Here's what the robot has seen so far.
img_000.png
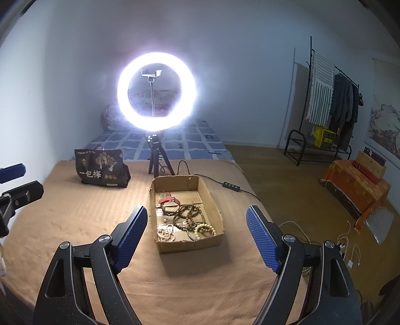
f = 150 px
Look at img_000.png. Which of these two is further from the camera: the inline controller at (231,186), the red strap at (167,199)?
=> inline controller
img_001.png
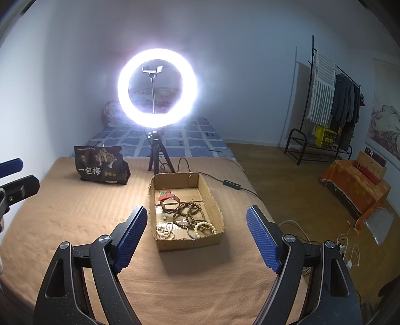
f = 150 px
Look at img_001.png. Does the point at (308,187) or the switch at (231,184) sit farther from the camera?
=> point at (308,187)
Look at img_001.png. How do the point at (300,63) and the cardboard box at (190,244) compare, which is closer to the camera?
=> cardboard box at (190,244)
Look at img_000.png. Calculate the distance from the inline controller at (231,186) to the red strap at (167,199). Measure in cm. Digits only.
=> 26.8
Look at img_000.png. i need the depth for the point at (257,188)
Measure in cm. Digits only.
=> 117.3
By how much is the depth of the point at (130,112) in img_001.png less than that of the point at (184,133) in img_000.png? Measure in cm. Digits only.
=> 74.4
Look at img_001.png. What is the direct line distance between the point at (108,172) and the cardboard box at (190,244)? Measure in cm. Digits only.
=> 39.6
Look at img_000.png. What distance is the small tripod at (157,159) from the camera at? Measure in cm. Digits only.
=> 53.6
